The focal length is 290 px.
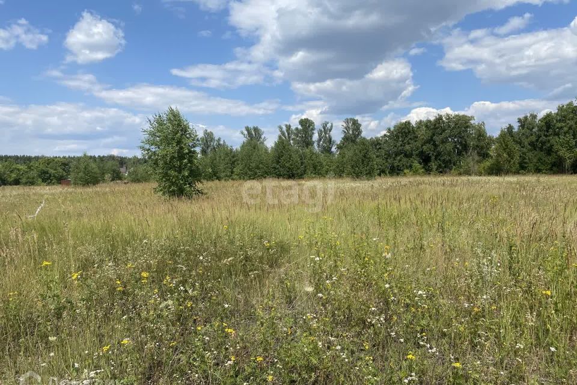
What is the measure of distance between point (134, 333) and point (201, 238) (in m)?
2.06

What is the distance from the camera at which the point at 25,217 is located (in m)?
6.50

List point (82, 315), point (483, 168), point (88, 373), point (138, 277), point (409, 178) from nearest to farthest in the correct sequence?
point (88, 373) → point (82, 315) → point (138, 277) → point (409, 178) → point (483, 168)

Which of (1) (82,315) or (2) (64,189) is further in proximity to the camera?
(2) (64,189)

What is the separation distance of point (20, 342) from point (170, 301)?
1.14 meters

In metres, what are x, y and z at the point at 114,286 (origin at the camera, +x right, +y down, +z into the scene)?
(-1.93, 1.04, 3.20)

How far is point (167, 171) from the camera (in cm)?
1112

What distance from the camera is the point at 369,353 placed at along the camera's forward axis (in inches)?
91.4

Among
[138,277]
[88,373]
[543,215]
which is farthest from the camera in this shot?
[543,215]

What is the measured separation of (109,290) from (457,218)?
5.69 metres

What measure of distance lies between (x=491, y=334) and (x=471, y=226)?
3104mm

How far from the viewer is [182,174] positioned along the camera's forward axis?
1109 centimetres

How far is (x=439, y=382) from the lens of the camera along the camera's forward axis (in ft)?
6.81

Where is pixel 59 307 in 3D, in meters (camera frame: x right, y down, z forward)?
(-2.20, 1.10, 2.77)

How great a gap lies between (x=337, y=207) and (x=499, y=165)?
1889 inches

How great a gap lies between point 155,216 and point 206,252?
8.34 ft

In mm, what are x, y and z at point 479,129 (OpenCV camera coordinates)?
(36941, -12159, 55906)

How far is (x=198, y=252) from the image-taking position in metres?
4.09

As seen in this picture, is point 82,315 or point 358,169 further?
point 358,169

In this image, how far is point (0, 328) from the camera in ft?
8.39

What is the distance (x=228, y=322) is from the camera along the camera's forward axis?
273 centimetres

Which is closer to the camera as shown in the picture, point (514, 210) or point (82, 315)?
point (82, 315)

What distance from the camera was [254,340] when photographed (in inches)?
94.6
